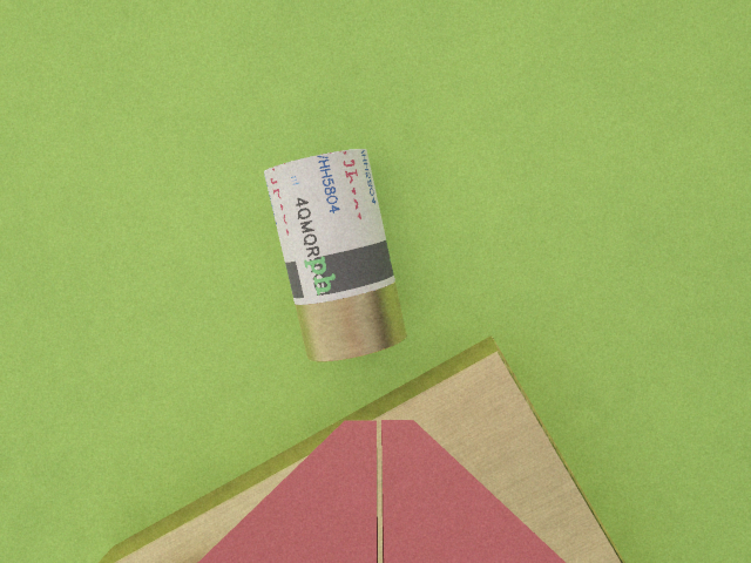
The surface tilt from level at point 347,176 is 40 deg.
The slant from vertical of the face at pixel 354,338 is 81 deg.
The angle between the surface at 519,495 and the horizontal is 0 deg.
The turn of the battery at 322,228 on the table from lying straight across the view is 78 deg.
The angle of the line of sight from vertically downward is 9 deg.
